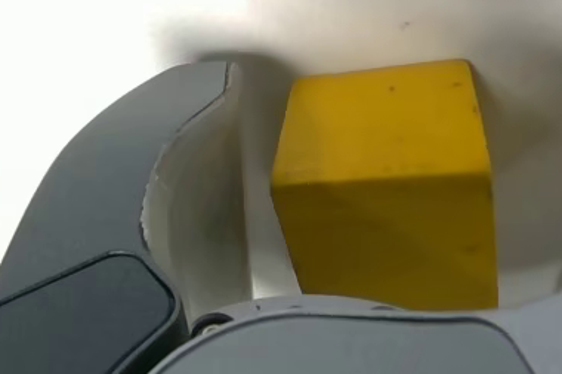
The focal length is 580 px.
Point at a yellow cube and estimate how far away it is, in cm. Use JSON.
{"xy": [386, 179], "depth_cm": 10.7}
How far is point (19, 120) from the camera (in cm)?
17.2
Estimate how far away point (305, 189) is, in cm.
11.1
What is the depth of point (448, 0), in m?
0.124
